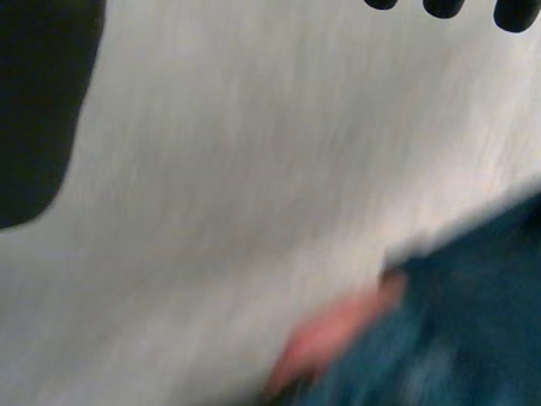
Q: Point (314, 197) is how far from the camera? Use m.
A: 0.842 meters.
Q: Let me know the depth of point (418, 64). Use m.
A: 0.766 meters.
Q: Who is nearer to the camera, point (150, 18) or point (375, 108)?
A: Point (150, 18).
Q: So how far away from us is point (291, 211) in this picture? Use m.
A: 0.842 meters.
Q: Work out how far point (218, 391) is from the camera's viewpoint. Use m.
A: 1.036 meters.
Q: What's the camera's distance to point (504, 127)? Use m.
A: 0.912 meters.
